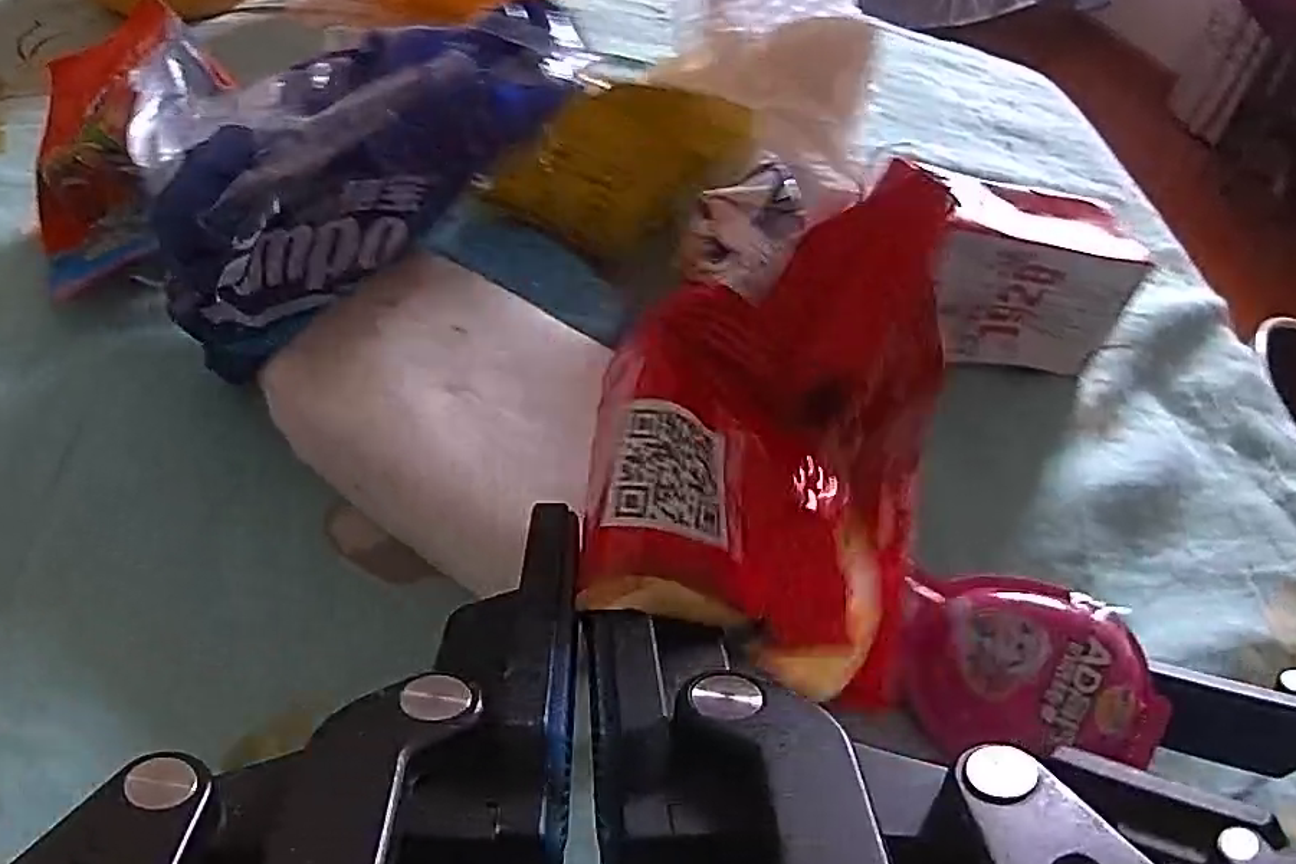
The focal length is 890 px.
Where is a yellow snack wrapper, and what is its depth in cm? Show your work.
Pixel: (623, 157)
Edge pixels: (540, 227), (704, 93)
Size in the image = √((704 - 540)² + (227 - 93)²) = 212 px
Real size ≈ 5.2 cm
Depth = focal length × real size / size in the image = 890 × 5.2 / 212 = 21.8 cm
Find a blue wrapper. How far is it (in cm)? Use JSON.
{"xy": [295, 183], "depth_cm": 15.8}
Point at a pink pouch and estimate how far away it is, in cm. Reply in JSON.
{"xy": [1023, 663], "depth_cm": 14.1}
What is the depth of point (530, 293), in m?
0.20
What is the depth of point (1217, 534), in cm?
20.8
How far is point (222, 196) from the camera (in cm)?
15.3
